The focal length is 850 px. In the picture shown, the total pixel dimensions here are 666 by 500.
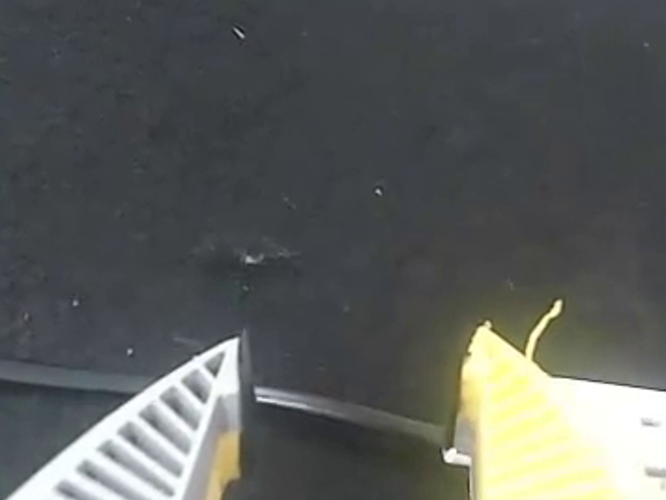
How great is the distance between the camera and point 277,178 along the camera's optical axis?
0.24 metres

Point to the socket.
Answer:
(635,439)

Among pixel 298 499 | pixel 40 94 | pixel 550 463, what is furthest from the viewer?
pixel 40 94

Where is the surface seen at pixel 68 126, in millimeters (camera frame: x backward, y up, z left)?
(-233, 34, 72)

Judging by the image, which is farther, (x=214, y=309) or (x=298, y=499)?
(x=214, y=309)

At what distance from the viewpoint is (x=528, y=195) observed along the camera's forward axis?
25.0cm

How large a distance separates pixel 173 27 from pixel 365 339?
115 millimetres

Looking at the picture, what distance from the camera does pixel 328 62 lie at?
26.4 cm

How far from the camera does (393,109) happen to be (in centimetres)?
25.8

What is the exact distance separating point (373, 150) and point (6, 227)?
0.10 metres

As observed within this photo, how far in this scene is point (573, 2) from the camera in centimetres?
30.2

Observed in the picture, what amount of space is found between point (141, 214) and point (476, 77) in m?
0.12

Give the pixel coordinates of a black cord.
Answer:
[49,371]

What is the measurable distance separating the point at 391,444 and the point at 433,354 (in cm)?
2.7

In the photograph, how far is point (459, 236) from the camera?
238mm

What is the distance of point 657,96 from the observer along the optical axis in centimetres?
28.4

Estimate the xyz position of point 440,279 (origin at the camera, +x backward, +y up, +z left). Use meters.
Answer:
(-0.229, -0.008, -0.029)

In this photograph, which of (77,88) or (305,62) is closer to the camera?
(77,88)

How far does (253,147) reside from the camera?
241 millimetres
